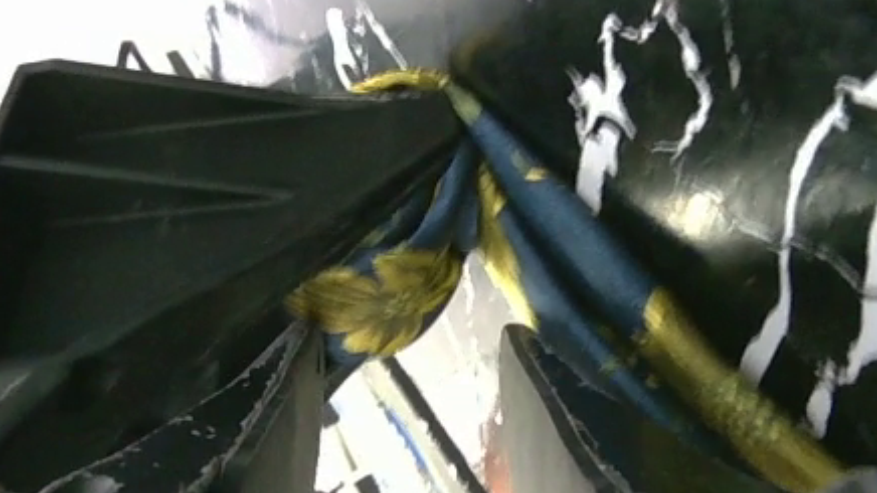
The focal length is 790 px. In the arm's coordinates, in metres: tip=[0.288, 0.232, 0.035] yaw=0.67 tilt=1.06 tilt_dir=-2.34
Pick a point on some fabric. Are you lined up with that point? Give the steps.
Fabric: pixel (576, 284)
Where the gripper would land if it went straight down: (411, 334)
Error right in the picture ≈ 0.016 m
Error up in the picture ≈ 0.022 m
Picture right, in the arm's axes = (cos(yaw), sin(yaw)) = (cos(0.67), sin(0.67)) = (0.784, 0.621)
Picture up, in the arm's axes = (-sin(yaw), cos(yaw)) = (-0.621, 0.784)
Move = error right × picture right + error up × picture up = 0.016 × (0.784, 0.621) + 0.022 × (-0.621, 0.784) = (-0.001, 0.027) m
New position = tip + move = (0.288, 0.232) + (-0.001, 0.027) = (0.287, 0.259) m
Length of the move = √((-0.001)² + 0.027²) = 0.027 m
Lined up (within 0.02 m)? 0.027 ≥ 0.02, so no
